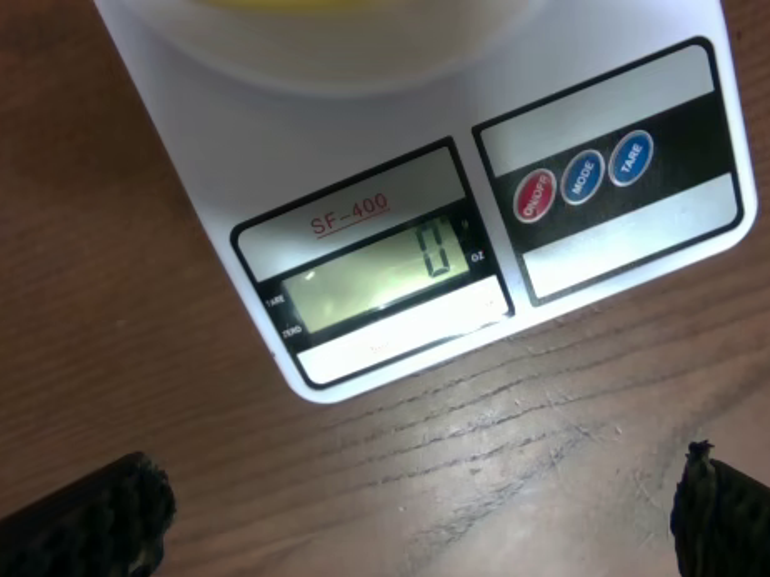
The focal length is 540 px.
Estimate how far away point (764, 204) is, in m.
0.174
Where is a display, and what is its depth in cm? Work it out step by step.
Pixel: (415, 259)
Edge pixels: (297, 309), (458, 242)
Size in pixels = sqrt((458 - 297)^2 + (309 - 242)^2) = 174 px
True size ≈ 5.1 cm
Distance from the camera = focal length * true size / size in pixels = 540 * 5.1 / 174 = 15.8 cm
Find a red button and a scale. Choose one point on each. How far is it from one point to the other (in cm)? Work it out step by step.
Red button: at (534, 194), depth ≈ 15.3 cm
Scale: at (442, 194), depth ≈ 15.2 cm
Gap in the image plane ≈ 2.6 cm
Depth gap = 15.3 - 15.2 = 0.1 cm
Straight-line distance = sqrt(gap in the image plane^2 + depth gap^2) = sqrt(2.6^2 + 0.1^2) = 2.6 cm
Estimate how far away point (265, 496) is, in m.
0.193
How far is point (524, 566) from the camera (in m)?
0.201
